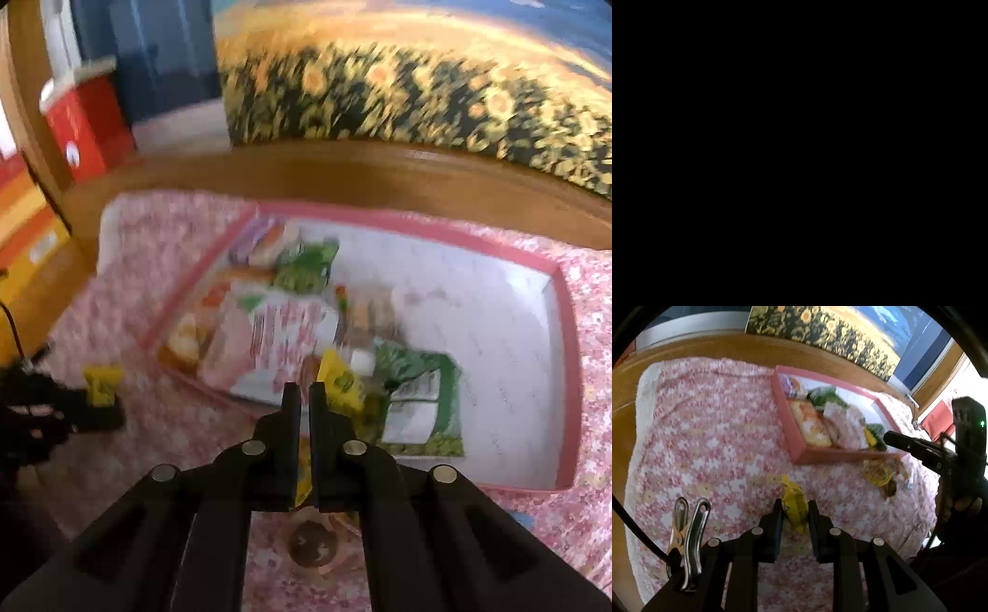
the depth at the spot at (836, 520), in cm? Use a full sentence. The spot at (836, 520) is at a depth of 13.6 centimeters.
Camera-to-yellow snack packet @ (795, 505) range, in cm? Use a full sentence. The yellow snack packet @ (795, 505) is at a depth of 10.4 centimeters.
quick check: the spot at (732, 520) or the spot at (778, 478) closer to cam? Use a full sentence. From the camera's viewpoint, the closer of the spot at (732, 520) and the spot at (778, 478) is the spot at (732, 520).
Between the yellow snack packet @ (795, 505) and the spot at (778, 478), what's the distance, in cm? Use a full sentence. As the crow flies, the yellow snack packet @ (795, 505) to the spot at (778, 478) is 3.8 centimeters.
How far away does the spot at (881, 472) sit from the point where this was shot, in cm? Use a full sentence. The picture puts the spot at (881, 472) at a depth of 18.2 centimeters.
